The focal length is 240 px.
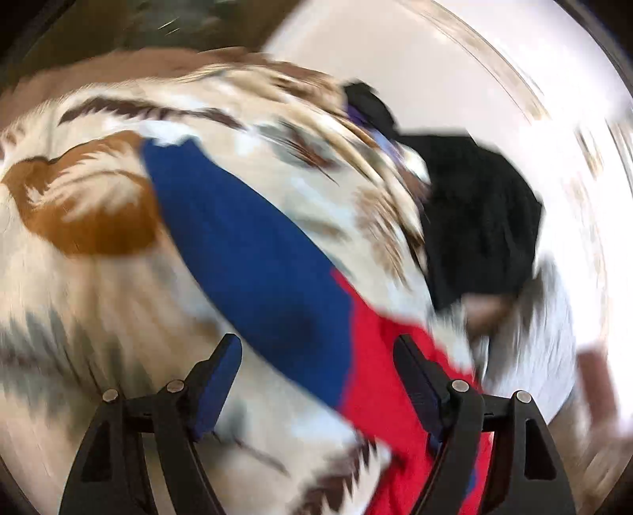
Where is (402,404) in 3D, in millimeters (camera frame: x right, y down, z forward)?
(78, 117, 185)

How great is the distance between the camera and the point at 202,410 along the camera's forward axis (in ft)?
0.202

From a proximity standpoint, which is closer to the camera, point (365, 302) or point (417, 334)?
point (365, 302)

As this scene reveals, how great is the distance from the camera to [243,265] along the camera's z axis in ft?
0.476

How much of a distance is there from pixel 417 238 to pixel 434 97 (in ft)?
1.933

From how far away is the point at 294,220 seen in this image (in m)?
0.208

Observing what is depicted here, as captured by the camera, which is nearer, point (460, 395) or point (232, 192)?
point (460, 395)

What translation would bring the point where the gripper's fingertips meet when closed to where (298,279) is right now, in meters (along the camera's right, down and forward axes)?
(-0.012, -0.030, 0.038)

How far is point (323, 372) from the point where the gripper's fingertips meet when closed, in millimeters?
36

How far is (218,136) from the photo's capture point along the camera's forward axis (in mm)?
182

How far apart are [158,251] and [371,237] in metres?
0.228

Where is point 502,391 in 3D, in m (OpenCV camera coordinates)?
(0.399, 0.254, 0.357)

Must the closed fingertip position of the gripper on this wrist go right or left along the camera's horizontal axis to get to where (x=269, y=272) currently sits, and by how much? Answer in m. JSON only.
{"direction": "left", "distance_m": 0.030}

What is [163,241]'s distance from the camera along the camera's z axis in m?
0.113

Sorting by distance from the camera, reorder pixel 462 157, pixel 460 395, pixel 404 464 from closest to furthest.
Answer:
pixel 460 395 → pixel 404 464 → pixel 462 157

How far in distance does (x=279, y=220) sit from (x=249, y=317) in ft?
0.259

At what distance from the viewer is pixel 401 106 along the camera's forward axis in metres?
0.635

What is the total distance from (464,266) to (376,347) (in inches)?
12.88

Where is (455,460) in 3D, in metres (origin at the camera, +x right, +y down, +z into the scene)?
(0.033, 0.044, 0.037)

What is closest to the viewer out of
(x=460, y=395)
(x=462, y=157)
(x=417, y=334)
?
(x=460, y=395)

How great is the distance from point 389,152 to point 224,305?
478mm

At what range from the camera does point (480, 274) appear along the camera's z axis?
40.5 centimetres

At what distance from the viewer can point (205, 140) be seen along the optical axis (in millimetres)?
169

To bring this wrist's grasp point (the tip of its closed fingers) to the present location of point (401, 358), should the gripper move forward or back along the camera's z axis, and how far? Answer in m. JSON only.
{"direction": "back", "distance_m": 0.035}

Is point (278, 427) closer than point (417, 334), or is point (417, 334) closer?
point (278, 427)

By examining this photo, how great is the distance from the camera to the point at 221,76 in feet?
0.750

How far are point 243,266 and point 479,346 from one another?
0.543 metres
